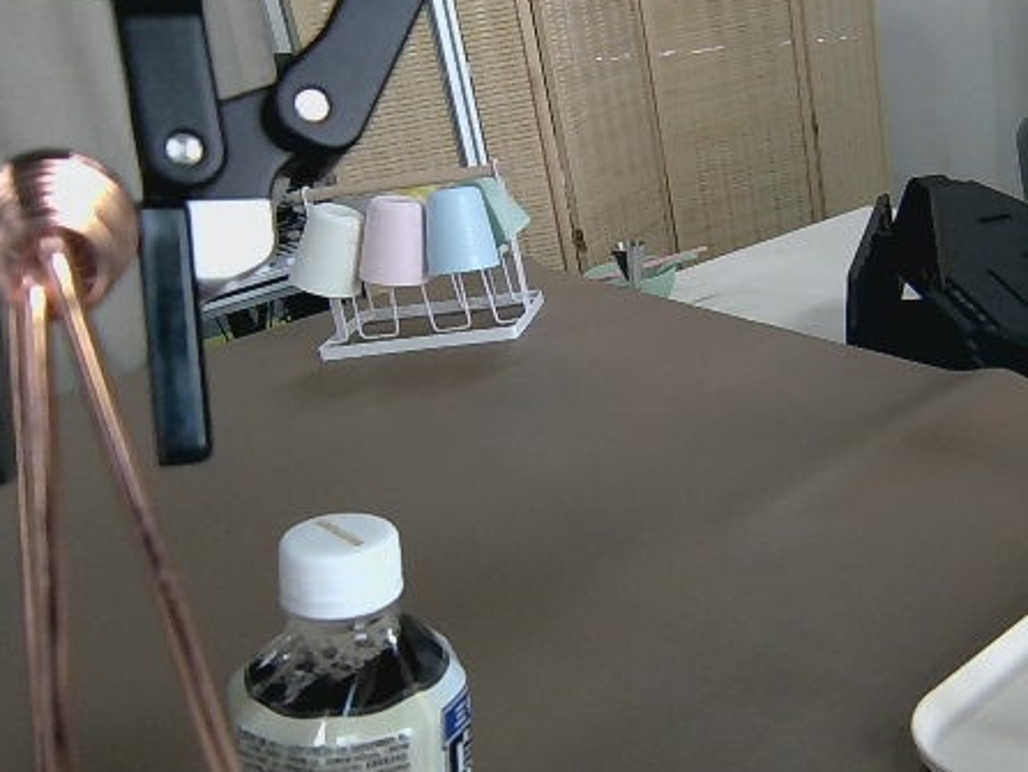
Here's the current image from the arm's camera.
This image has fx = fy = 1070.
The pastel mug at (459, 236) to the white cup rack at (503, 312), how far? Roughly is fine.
Around 0.13 meters.
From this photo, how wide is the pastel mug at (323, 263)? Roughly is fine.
Looks like 0.06 meters.
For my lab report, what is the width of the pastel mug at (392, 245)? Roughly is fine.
Roughly 0.06 meters.
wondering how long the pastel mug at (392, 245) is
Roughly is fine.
I'd put the pastel mug at (392, 245) at 0.09 meters.
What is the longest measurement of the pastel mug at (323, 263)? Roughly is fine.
Approximately 0.10 meters.
